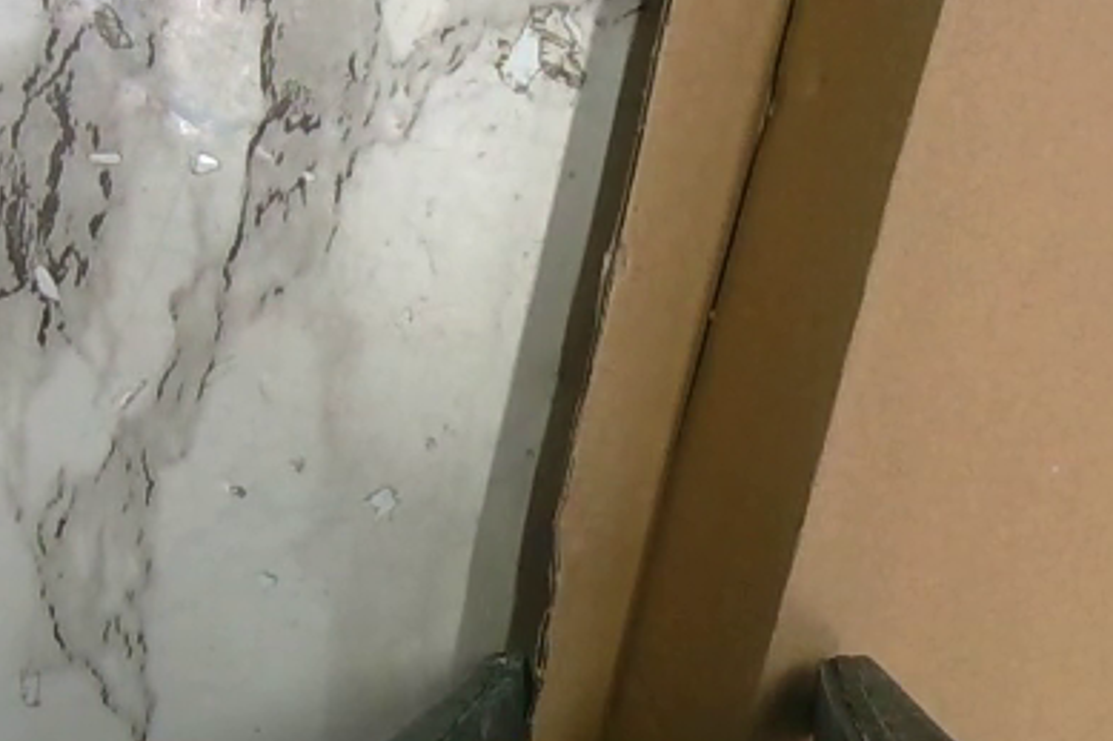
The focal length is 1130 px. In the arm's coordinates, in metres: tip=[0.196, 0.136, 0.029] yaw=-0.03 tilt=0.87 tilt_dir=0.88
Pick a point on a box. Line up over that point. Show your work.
Box: at (1025, 130)
Spot straight below the gripper: (670, 674)
Offset right in the picture ≈ 0.050 m
Offset up in the picture ≈ 0.072 m
Picture right, in the arm's axes = (cos(yaw), sin(yaw)) = (cos(-0.03), sin(-0.03)) = (1.000, -0.030)
Picture up, in the arm's axes = (-sin(yaw), cos(yaw)) = (0.030, 1.000)
Move = offset right × picture right + offset up × picture up = 0.050 × (1.000, -0.030) + 0.072 × (0.030, 1.000) = (0.052, 0.070) m
New position = tip + move = (0.196, 0.136) + (0.052, 0.070) = (0.248, 0.206) m
Length of the move = √(0.052² + 0.070²) = 0.087 m
Lined up before moving (within 0.02 m)? 0.087 ≥ 0.02, so no
